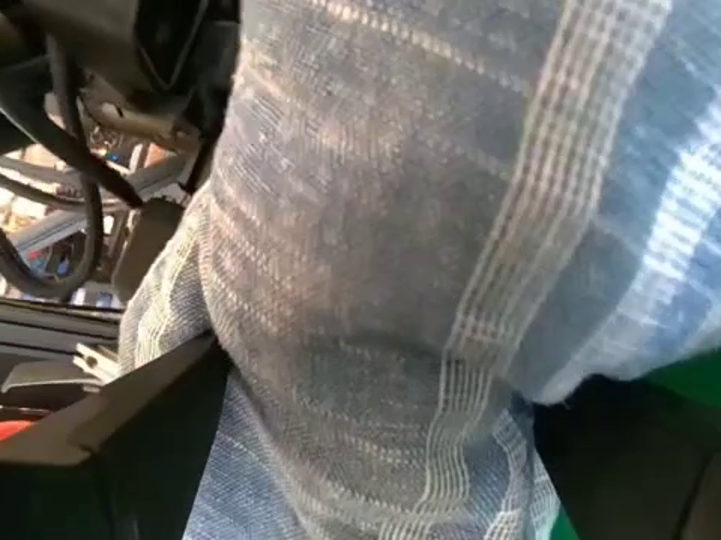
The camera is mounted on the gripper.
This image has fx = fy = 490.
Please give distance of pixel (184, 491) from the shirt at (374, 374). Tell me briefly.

Roughly 0.037m.

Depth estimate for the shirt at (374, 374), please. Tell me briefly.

I'd estimate 0.080m.

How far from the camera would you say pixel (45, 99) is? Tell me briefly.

Roughly 0.178m from the viewpoint.

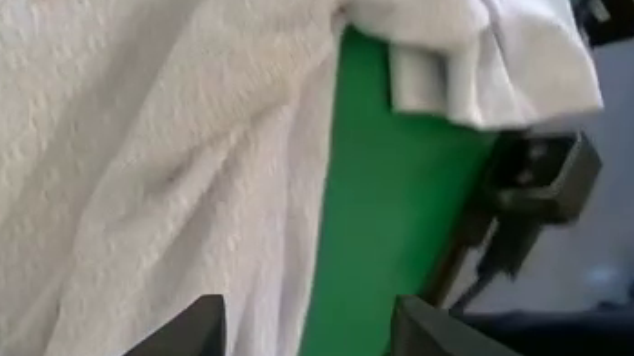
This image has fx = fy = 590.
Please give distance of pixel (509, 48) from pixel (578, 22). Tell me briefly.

Roughly 0.095m.

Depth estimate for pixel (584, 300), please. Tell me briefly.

I'd estimate 1.682m.

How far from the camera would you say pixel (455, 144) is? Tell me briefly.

Roughly 0.343m from the viewpoint.

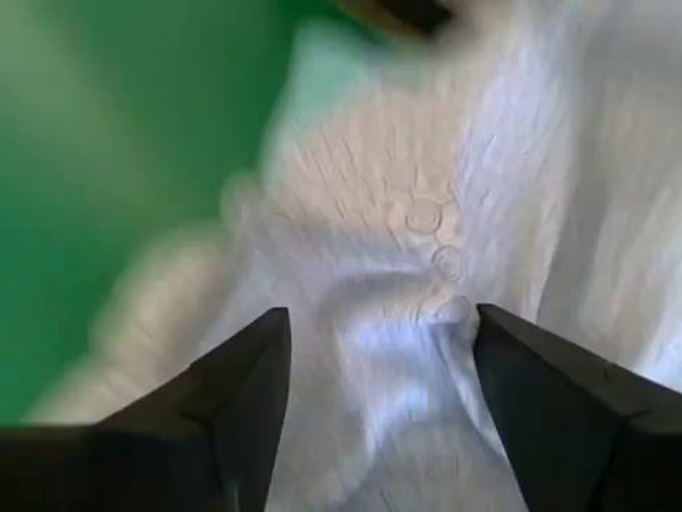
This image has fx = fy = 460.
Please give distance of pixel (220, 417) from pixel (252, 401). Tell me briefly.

Roughly 0.014m.

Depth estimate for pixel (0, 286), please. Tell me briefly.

I'd estimate 0.179m.

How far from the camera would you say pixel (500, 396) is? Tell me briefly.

Roughly 0.090m from the viewpoint.

